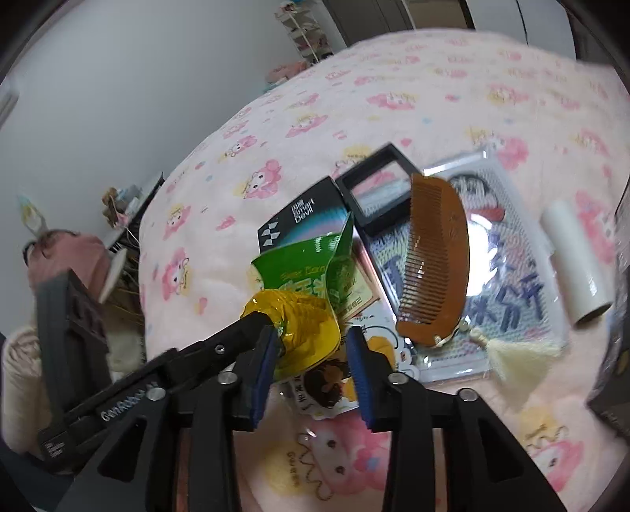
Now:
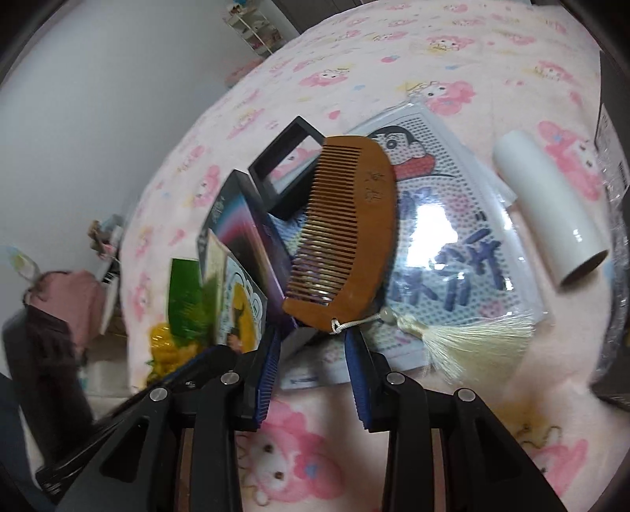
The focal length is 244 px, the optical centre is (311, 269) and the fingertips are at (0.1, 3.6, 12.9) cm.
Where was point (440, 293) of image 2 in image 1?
[498, 317]
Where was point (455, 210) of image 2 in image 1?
[516, 256]
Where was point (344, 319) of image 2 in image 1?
[443, 335]
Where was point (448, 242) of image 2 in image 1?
[508, 279]
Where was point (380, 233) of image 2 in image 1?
[461, 266]
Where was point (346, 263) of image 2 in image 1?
[441, 289]
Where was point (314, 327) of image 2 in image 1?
[418, 341]
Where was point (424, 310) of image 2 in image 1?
[486, 329]
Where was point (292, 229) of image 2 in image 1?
[378, 246]
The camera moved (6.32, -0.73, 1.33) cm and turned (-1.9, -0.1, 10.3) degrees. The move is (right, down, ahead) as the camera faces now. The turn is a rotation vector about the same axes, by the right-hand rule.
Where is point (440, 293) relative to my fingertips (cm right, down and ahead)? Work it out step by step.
In image 1: (498, 317)
Lens distortion: too large to triangulate
Depth by eye: about 11.1 cm
Right of the camera: about 6.5 cm
Down from the camera: about 1.2 cm
Offset = (right, down, depth) - fingertips = (6.5, 1.2, 11.1) - (0.1, 3.6, 12.9) = (6.4, -2.4, -1.8) cm
Between the fingers? no
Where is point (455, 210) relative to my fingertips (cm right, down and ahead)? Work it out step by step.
In image 1: (516, 256)
Lens distortion: too large to triangulate
Depth by eye: about 11.4 cm
Right of the camera: about 7.9 cm
Down from the camera: about -3.2 cm
Offset = (right, down, depth) - fingertips = (7.9, -3.2, 11.4) - (0.1, 3.6, 12.9) = (7.8, -6.8, -1.5) cm
Between the fingers? no
